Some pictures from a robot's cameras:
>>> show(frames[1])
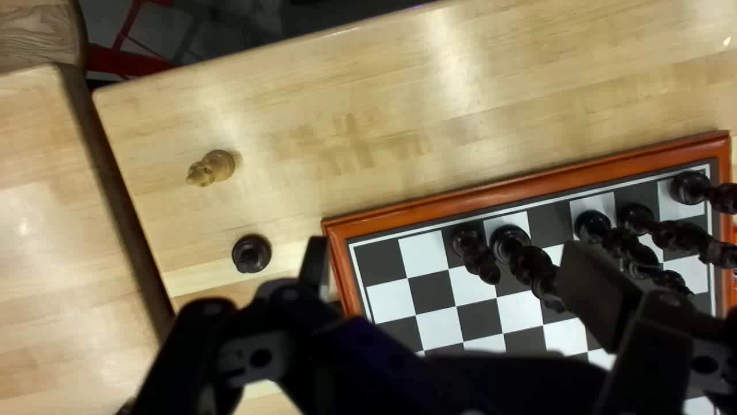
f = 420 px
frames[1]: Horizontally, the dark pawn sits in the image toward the left.
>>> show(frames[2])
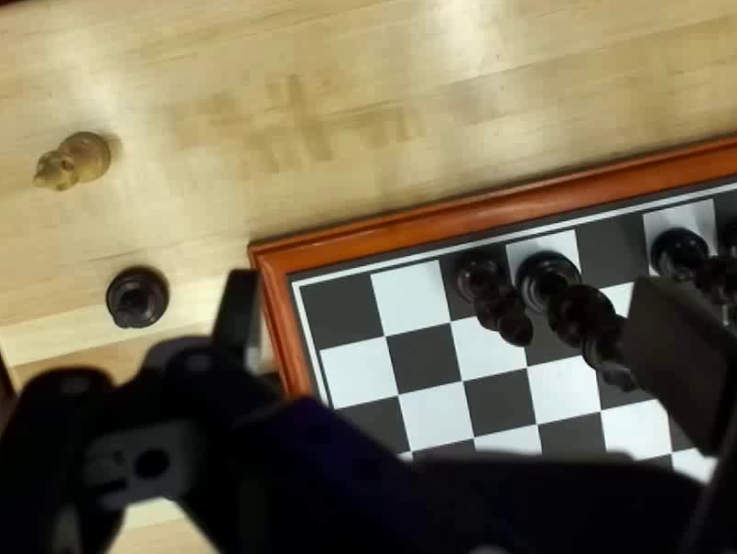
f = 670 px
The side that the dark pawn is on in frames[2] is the left.
